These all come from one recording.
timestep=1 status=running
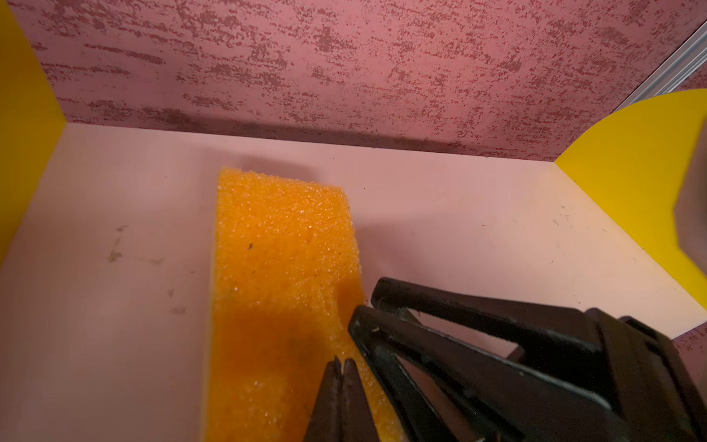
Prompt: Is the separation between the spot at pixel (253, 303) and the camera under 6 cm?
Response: No

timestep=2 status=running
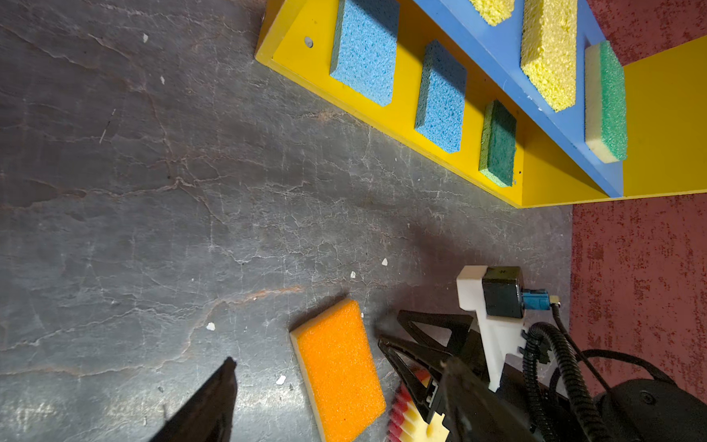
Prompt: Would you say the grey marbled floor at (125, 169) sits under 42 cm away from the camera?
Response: Yes

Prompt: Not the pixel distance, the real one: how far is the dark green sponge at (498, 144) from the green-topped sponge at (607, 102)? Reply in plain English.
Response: approx 13.4 cm

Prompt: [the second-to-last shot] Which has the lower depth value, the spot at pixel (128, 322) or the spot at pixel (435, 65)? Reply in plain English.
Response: Closer: the spot at pixel (128, 322)

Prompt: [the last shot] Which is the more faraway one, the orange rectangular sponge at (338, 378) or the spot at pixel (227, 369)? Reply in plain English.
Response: The orange rectangular sponge at (338, 378) is further.

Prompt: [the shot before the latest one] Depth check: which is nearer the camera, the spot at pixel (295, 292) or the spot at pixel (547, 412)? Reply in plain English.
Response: The spot at pixel (547, 412) is closer to the camera.

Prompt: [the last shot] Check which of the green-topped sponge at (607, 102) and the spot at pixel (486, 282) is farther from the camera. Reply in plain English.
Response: the green-topped sponge at (607, 102)

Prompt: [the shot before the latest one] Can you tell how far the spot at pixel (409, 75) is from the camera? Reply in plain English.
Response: Approximately 37.2 cm.

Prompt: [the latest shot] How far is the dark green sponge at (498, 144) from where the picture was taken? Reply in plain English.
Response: 43.7 cm.

